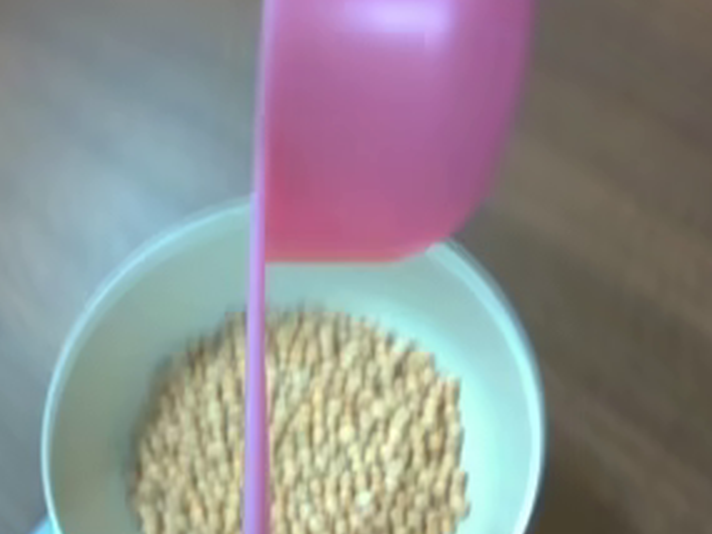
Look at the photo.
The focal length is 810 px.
- closer one (the spot at (x=316, y=21), the spot at (x=553, y=198)): The spot at (x=316, y=21)
- the spot at (x=533, y=325) camera depth: 0.383 m
- the spot at (x=333, y=33) z distance from camera: 0.100 m
- the spot at (x=78, y=280) camera range: 0.415 m
- the spot at (x=231, y=320) depth: 0.335 m
- camera range to the spot at (x=296, y=393): 0.315 m
- the spot at (x=78, y=280) / the spot at (x=553, y=198) distance: 0.244 m
